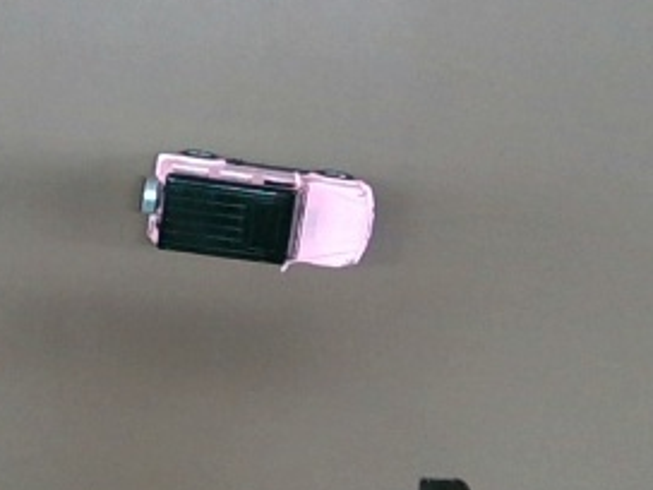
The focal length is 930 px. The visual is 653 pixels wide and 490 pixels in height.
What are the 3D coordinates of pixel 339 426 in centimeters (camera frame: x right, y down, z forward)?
(0.6, 10.9, 58.4)

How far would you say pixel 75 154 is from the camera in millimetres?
518

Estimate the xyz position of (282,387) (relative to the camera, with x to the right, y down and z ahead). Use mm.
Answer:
(-28, 85, 572)

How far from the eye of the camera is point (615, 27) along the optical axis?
0.546m

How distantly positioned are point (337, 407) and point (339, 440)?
0.022 metres

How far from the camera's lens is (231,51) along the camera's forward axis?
0.517 meters

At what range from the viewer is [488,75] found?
542mm

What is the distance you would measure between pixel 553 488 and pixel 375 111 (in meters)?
0.262

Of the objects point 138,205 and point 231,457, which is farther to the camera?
point 231,457

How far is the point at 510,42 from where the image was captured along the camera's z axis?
1.770ft

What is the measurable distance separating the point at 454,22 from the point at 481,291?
0.525 ft

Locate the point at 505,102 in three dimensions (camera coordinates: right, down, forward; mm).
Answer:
(102, -83, 548)

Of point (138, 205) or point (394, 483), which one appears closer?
point (138, 205)

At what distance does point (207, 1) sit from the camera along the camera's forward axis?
0.508 meters

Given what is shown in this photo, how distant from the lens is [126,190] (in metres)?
0.528

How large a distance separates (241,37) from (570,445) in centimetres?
32.1

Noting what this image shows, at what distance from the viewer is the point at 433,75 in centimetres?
53.8

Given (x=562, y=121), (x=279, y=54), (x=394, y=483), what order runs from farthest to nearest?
(x=394, y=483) → (x=562, y=121) → (x=279, y=54)

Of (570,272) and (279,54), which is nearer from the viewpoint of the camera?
(279,54)

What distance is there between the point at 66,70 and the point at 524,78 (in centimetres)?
26.2

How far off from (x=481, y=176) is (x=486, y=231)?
0.033 metres

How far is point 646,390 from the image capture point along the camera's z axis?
0.606 m

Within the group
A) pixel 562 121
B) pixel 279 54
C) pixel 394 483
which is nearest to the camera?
pixel 279 54
